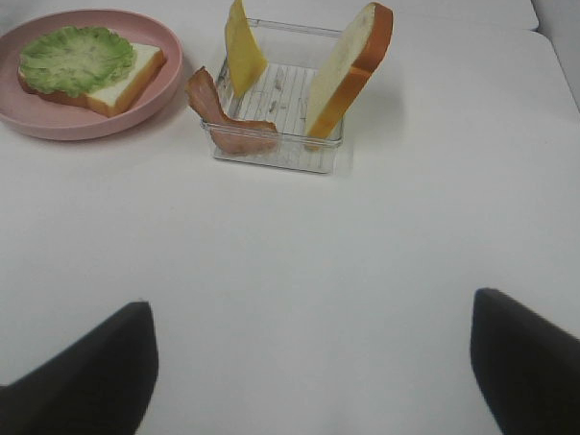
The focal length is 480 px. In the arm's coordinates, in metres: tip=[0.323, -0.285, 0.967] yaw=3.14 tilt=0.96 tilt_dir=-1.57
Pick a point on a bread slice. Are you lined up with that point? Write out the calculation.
Bread slice: at (359, 50)
Going straight down, the gripper lands: below the image
Gap right in the image ≈ 0.052 m
Gap up in the image ≈ 0.302 m
Image right, in the arm's axes = (cos(yaw), sin(yaw)) = (cos(3.14), sin(3.14)) = (-1.000, 0.002)
Image up, in the arm's axes = (-sin(yaw), cos(yaw)) = (-0.002, -1.000)
Move = gap right × image right + gap up × image up = 0.052 × (-1.000, 0.002) + 0.302 × (-0.002, -1.000) = (-0.053, -0.302) m
Goal = tip + move = (0.323, -0.285) + (-0.053, -0.302) = (0.270, -0.587) m
Distance to move = √((-0.053)² + (-0.302)²) = 0.307 m
Lined up (within 0.02 m)? 0.307 ≥ 0.02, so no
